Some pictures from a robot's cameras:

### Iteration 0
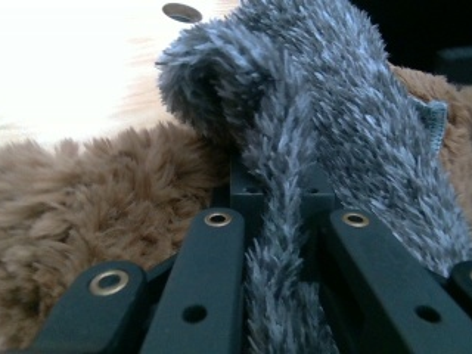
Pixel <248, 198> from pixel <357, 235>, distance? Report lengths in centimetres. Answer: 3.0 cm.

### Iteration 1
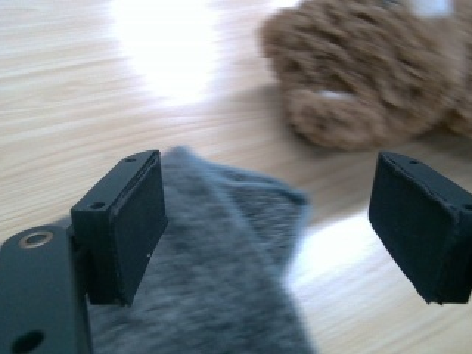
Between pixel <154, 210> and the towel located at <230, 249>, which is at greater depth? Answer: The towel located at <230, 249>.
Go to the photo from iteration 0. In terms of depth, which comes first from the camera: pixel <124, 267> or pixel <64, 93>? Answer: Pixel <124, 267>.
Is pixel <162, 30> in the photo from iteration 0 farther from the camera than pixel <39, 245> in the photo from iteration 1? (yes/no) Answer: Yes.
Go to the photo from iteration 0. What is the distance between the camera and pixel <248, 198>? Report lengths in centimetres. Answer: 8.9 cm.
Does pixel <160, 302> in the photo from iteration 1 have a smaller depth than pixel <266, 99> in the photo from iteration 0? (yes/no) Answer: No.
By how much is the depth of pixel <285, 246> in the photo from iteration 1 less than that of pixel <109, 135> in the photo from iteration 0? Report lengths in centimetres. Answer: 4.2 cm.
